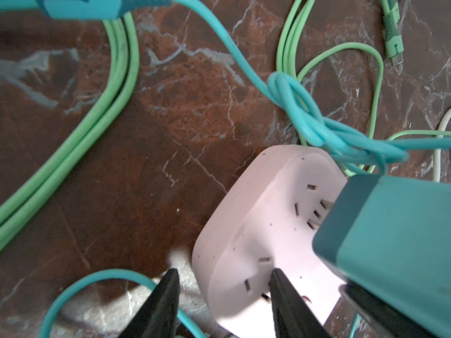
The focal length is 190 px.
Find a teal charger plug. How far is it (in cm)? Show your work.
Position in the image: (407, 236)
Opposite edges: (402, 313), (419, 180)
Apparent span = sqrt((419 - 402)**2 + (313 - 180)**2) = 134 px
Real span ~ 4.0 cm
Distance from the camera = focal length * real span / apparent span = 190 * 4.0 / 134 = 5.7 cm
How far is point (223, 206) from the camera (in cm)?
10.1
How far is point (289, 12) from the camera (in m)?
0.119
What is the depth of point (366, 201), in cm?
7.6
